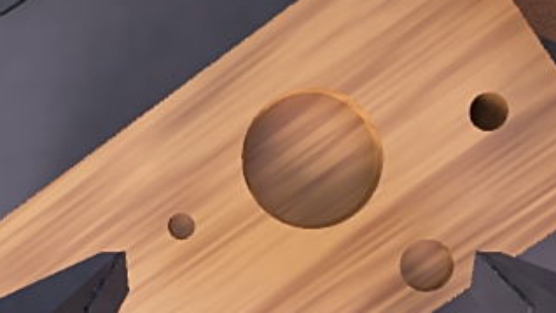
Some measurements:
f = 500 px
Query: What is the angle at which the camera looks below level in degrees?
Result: 90
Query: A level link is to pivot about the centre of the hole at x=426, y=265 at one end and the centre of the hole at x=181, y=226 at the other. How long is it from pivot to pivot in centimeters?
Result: 8.3
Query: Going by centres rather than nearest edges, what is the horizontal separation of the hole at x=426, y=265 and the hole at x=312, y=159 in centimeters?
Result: 5.2
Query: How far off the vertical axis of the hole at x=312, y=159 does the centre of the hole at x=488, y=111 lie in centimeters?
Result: 5.9
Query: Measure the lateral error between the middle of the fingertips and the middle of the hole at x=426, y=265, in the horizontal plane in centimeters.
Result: 4.3
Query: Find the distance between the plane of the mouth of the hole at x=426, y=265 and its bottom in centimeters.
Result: 0.5
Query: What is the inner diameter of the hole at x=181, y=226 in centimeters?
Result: 0.9
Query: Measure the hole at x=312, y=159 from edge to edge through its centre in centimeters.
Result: 4.7
